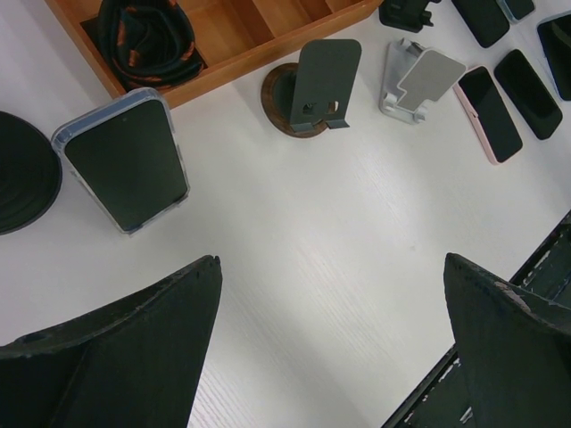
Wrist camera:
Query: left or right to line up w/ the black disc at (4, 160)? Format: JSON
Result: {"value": "left"}
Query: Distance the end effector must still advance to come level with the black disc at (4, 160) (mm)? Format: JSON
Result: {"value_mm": 169}
